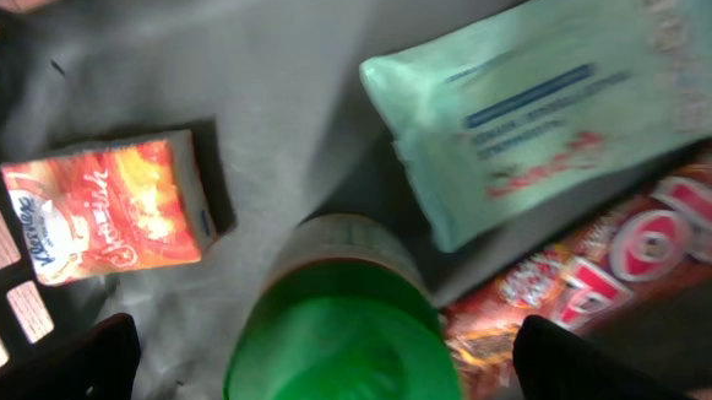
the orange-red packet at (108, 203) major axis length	0.071 m
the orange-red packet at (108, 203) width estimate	0.050 m
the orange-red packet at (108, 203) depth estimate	0.156 m
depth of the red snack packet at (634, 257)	0.161 m
